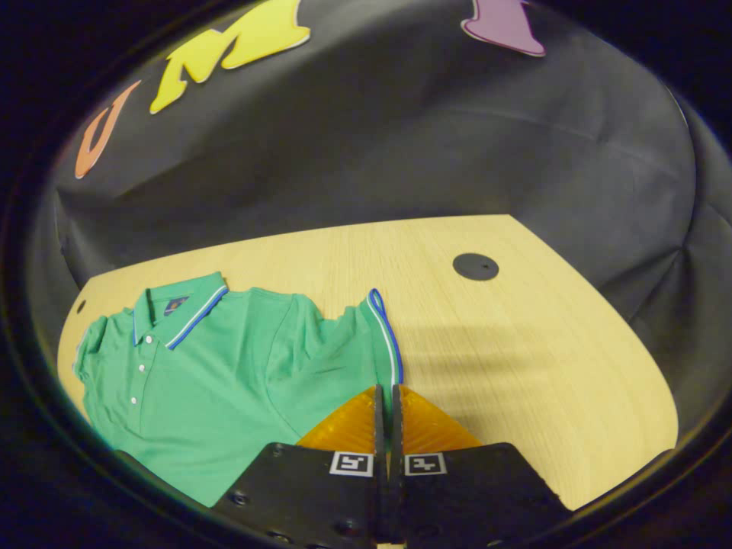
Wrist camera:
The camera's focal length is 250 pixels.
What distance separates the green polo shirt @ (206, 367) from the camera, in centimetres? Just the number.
15.9
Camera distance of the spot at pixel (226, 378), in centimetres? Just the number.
15.2
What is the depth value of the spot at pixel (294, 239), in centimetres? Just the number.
35.9
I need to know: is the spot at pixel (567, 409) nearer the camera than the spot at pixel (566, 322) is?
Yes
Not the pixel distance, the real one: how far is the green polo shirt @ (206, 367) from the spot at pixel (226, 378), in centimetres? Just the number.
2.8
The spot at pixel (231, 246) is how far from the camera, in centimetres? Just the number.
37.5
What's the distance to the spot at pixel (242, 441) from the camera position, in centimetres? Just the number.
11.0
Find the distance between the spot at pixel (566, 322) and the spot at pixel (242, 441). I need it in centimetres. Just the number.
29.2
